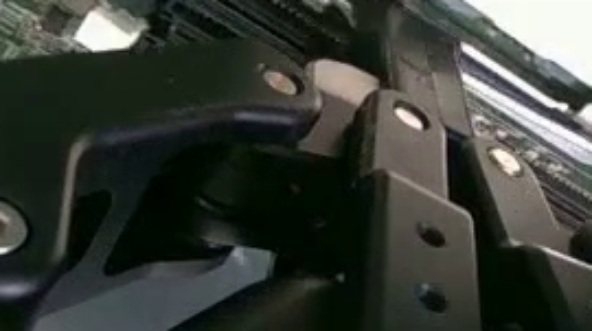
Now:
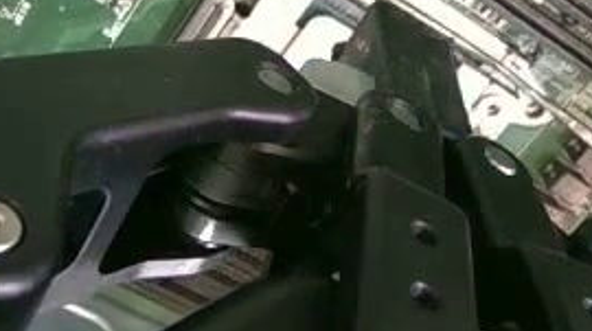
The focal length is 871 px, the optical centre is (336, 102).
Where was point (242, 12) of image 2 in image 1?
out of view
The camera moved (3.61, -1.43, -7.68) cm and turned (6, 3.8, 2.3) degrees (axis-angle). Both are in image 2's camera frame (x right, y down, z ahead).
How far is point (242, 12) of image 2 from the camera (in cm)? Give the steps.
Match in image 1: out of view, so can't triangulate
Estimated depth: about 21.2 cm
